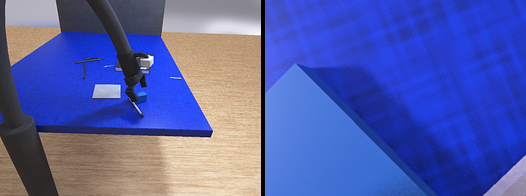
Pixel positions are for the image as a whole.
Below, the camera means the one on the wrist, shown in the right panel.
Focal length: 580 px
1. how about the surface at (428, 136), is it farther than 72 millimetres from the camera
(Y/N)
Y.
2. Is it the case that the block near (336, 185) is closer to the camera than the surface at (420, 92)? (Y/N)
Y.
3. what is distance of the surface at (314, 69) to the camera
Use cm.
14 centimetres, roughly.
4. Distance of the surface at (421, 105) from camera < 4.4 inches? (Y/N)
N.
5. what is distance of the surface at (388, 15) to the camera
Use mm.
142 millimetres or so.
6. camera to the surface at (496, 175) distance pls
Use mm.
143 millimetres, roughly.
